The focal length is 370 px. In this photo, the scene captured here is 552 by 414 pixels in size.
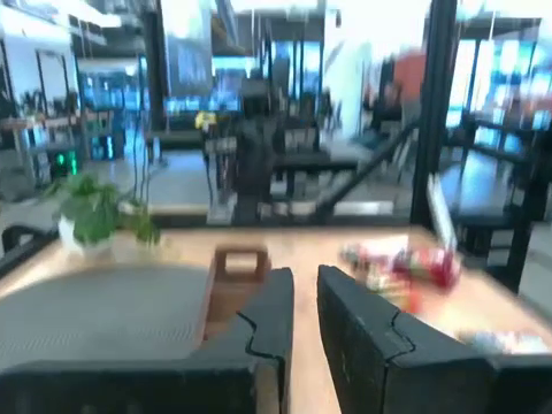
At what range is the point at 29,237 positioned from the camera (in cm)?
65.3

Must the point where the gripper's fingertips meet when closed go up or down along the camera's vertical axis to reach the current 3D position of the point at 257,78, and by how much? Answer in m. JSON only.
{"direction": "up", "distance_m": 0.214}

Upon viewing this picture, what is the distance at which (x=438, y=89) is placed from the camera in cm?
70.1

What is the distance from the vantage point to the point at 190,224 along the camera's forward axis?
0.719 meters

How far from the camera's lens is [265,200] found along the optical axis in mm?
747

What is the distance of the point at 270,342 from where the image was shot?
63 mm

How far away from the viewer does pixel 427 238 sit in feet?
2.185

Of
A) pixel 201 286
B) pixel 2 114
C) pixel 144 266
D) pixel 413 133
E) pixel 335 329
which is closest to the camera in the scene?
pixel 335 329

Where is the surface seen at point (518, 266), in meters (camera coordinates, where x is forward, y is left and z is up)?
(0.809, -0.522, -0.128)

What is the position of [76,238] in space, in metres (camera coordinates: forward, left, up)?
(0.574, 0.314, -0.050)

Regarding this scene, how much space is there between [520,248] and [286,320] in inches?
35.08

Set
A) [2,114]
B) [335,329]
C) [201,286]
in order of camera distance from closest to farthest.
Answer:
[335,329]
[201,286]
[2,114]

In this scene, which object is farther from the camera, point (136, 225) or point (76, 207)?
point (136, 225)

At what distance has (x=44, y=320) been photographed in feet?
1.338

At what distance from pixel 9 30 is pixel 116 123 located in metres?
1.247

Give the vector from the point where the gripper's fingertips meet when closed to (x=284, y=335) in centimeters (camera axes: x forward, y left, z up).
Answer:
(-4.4, 0.6, -0.3)

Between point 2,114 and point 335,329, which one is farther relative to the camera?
point 2,114

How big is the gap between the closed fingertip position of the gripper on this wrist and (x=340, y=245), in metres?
0.527

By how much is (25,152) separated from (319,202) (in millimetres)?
3977

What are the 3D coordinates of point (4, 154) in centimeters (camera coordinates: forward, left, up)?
(363.3, 272.9, 52.4)

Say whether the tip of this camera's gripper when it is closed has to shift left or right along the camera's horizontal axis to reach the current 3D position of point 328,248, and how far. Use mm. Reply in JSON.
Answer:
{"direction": "right", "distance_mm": 78}

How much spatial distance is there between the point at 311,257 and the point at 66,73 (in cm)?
411.5

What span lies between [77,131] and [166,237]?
3.843 meters

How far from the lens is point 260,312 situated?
7.4 cm

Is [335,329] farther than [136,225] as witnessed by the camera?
No

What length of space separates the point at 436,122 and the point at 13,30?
425.3 cm

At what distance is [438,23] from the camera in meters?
0.673
